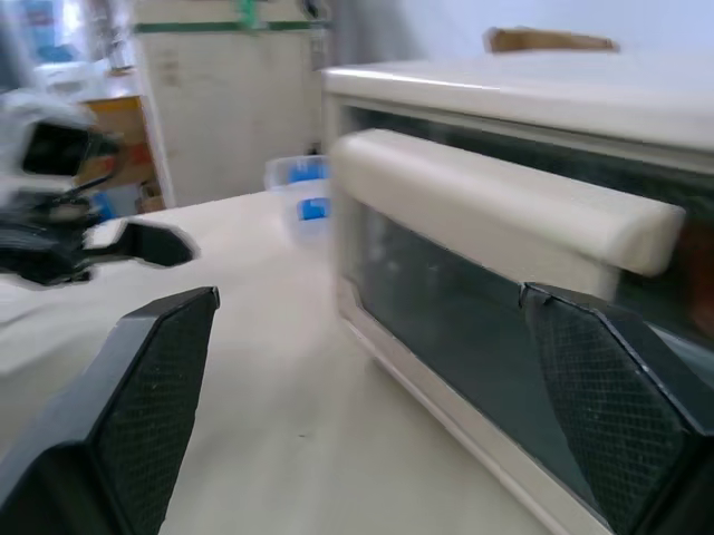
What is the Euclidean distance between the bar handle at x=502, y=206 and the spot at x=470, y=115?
~62mm
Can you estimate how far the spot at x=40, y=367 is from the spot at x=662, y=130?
~404mm
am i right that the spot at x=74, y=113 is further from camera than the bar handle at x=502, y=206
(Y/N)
Y
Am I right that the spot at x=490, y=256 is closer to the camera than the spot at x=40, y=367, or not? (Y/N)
Y
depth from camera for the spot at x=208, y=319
~98mm
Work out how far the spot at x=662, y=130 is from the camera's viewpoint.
~124mm
